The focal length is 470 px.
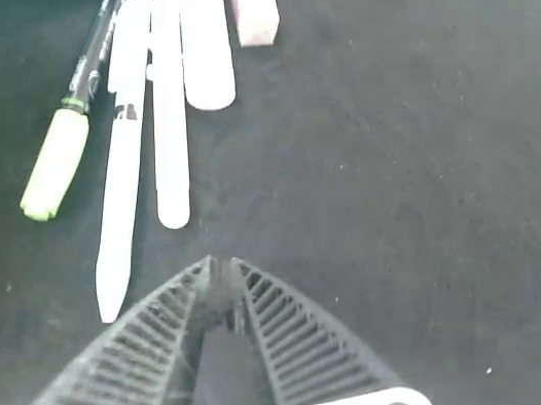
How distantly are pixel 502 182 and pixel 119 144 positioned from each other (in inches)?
6.53

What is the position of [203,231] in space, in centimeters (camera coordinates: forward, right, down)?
(17.8, -2.6, 1.1)

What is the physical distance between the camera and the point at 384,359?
176 mm

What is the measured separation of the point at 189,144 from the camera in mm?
189

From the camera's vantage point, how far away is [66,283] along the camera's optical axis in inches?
6.38

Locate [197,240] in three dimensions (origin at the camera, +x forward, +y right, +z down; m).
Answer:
(0.177, -0.028, 0.014)

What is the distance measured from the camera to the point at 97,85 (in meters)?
0.182

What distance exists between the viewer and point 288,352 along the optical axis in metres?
0.094

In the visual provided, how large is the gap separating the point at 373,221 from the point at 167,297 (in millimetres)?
109

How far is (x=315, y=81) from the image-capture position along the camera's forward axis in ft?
0.696

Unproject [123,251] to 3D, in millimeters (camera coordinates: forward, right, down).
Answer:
(165, -52, 17)

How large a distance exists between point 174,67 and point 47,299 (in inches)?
3.92

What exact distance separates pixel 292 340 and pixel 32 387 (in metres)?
0.102

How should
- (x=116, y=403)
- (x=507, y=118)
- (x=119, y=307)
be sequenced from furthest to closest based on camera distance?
(x=507, y=118) → (x=119, y=307) → (x=116, y=403)

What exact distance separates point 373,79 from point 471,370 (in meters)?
0.130

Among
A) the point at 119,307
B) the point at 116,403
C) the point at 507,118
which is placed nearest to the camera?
the point at 116,403

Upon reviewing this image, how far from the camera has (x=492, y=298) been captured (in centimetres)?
19.3

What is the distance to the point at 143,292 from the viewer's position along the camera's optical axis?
0.166 metres

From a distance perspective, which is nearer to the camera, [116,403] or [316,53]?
[116,403]

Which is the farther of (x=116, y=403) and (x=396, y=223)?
(x=396, y=223)

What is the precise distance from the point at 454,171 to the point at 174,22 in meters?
0.137

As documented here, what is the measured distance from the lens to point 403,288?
0.614ft

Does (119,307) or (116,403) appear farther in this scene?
(119,307)
